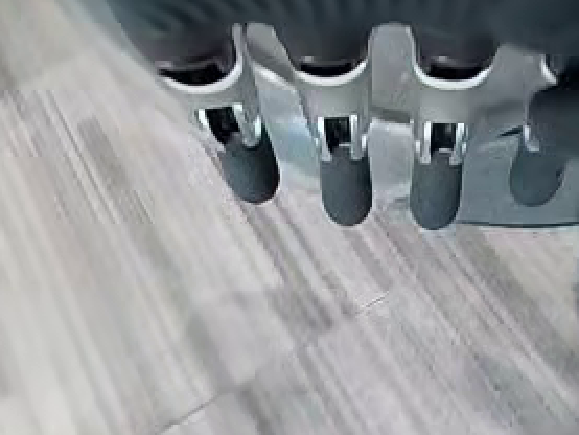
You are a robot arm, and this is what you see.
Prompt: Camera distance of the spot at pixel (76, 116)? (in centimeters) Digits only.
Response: 91.2

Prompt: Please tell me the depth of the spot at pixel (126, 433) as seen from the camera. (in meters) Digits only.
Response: 0.674

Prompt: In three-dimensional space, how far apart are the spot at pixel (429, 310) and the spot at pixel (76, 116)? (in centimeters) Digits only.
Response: 53.6

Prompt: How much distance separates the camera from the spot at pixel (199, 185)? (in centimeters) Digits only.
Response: 79.6

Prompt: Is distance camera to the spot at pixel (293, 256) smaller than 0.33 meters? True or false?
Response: false

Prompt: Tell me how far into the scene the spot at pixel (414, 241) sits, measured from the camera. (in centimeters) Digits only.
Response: 66.6

